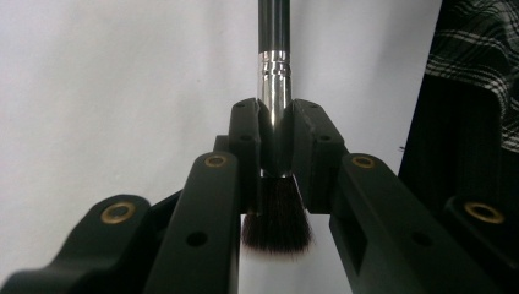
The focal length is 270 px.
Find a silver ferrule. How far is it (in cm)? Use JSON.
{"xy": [274, 85], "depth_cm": 9.0}
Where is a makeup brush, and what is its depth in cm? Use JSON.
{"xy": [276, 233], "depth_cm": 9.0}
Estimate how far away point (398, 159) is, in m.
0.159
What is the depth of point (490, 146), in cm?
18.2
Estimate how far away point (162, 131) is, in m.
0.154
